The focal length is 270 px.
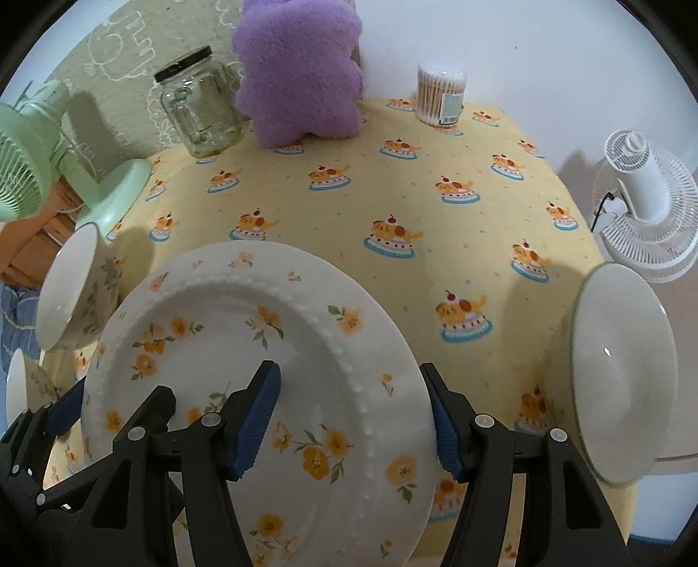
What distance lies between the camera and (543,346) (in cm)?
15.0

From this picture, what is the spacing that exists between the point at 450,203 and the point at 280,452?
215 mm

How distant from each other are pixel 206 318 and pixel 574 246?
0.976 feet

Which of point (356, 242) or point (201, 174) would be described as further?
point (201, 174)

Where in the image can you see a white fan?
(646, 206)

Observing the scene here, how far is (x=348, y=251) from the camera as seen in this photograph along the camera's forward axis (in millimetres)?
193

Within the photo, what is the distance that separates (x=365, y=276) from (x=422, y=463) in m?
0.128

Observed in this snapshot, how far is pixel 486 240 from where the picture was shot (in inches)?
7.37

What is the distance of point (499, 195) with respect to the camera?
0.206 meters

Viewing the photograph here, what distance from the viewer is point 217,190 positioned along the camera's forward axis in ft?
0.785

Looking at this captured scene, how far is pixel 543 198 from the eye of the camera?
7.96 inches

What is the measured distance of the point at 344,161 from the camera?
23.5 cm

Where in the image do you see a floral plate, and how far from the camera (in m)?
[244, 349], 0.130 m

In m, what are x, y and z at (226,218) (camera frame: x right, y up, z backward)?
(-0.110, 0.073, -0.220)

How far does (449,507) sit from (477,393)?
0.248 ft

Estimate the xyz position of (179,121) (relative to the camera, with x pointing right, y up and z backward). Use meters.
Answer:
(-0.191, 0.202, -0.211)

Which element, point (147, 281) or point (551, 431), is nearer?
point (551, 431)

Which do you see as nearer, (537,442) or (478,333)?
(537,442)

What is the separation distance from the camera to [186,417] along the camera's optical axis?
12.0cm

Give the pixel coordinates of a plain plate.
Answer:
(619, 374)
